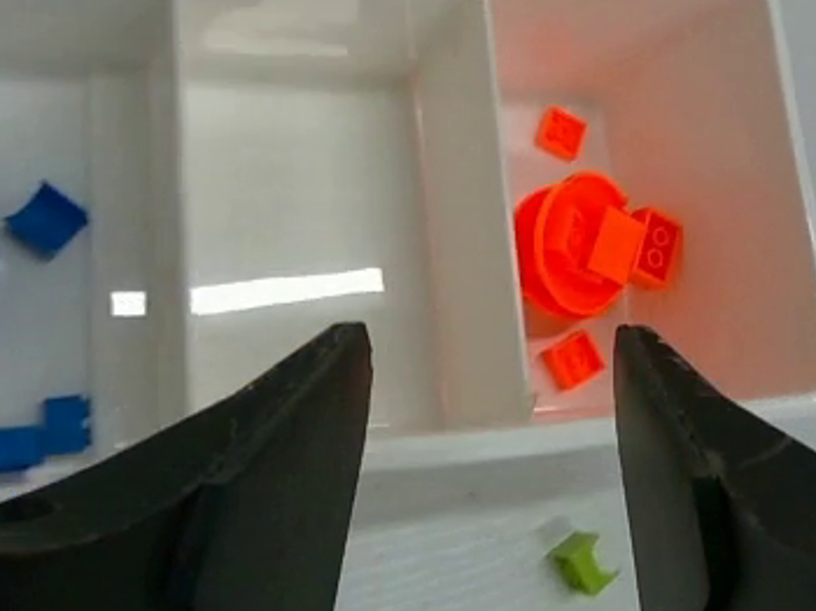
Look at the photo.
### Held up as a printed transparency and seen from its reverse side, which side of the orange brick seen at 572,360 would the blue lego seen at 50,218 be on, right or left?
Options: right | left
right

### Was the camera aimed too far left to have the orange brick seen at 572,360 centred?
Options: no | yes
yes

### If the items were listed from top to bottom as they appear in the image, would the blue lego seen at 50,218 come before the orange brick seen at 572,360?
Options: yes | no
yes

